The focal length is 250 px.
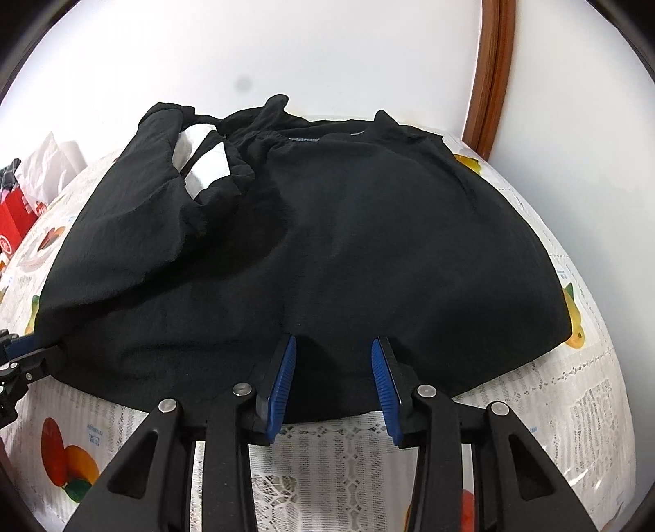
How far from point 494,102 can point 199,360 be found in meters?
0.569

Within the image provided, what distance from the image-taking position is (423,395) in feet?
0.224

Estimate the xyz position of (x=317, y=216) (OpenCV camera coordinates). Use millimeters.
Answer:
(-8, -40, 163)

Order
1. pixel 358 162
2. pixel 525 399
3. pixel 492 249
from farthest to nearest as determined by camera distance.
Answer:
1. pixel 358 162
2. pixel 492 249
3. pixel 525 399

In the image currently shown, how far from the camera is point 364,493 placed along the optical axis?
80mm

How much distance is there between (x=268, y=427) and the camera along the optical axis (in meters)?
0.062

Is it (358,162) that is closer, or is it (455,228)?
(455,228)

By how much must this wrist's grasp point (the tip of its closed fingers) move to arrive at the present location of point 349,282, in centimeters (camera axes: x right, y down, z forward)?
(1.0, -3.4, 0.4)

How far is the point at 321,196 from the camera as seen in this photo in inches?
6.93

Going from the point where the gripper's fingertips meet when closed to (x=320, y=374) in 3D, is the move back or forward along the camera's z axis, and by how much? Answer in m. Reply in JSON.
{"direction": "back", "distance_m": 0.020}

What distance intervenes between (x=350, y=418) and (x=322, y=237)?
10.2 cm

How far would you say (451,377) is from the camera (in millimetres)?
107

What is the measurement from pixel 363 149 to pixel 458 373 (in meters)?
0.197

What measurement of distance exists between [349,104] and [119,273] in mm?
456

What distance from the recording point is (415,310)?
0.121m

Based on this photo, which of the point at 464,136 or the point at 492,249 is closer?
the point at 492,249

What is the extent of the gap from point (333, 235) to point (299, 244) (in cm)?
2.2

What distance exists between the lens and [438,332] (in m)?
0.115

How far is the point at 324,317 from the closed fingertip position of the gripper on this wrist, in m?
0.018

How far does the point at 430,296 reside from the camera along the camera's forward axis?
0.405 feet

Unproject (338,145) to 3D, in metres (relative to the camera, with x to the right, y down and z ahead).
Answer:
(0.009, -0.121, 0.208)

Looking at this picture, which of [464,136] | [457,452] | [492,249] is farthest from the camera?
[464,136]

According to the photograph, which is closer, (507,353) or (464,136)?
(507,353)

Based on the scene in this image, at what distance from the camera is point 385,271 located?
0.443 ft

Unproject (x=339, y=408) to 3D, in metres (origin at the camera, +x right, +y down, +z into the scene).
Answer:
(0.005, 0.058, 0.102)

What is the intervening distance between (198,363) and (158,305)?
43 mm

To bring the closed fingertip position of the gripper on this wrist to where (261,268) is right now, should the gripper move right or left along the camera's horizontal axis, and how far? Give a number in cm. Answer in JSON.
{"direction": "left", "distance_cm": 3.8}
